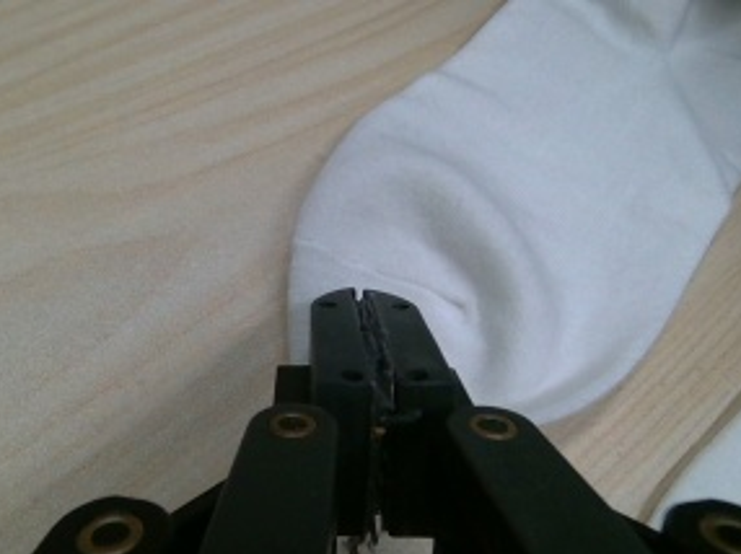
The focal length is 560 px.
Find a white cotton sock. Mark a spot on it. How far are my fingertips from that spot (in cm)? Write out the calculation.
Where the fingertips would meet: pixel (362, 343), depth ≈ 11.2 cm
White cotton sock: pixel (519, 200), depth ≈ 13.8 cm
Ahead = object depth - fingertip depth = 13.8 - 11.2 = 2.6 cm
Right of the fingertips ≈ 4.2 cm
Down from the fingertips ≈ -3.4 cm
Total distance = √(ahead² + right² + down²) = √(2.6² + 4.2² + (-3.4)²) = 6.0 cm
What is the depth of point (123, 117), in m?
0.128
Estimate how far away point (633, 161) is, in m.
0.152
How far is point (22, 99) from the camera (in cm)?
12.5
